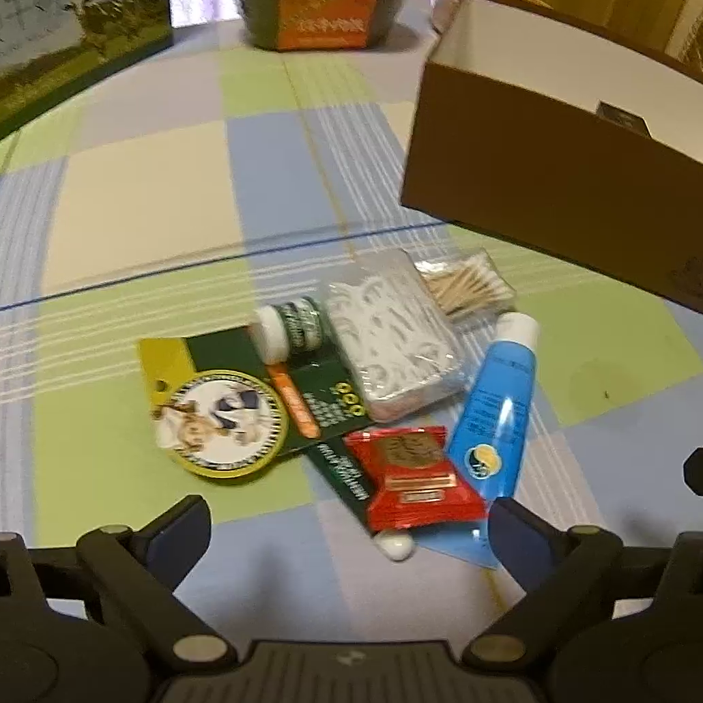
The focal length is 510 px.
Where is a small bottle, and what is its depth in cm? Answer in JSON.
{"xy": [289, 328], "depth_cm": 26.3}
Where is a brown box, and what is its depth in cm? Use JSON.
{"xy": [573, 144], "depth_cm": 26.9}
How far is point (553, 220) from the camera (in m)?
0.324
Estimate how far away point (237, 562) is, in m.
0.226
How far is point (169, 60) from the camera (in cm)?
46.8
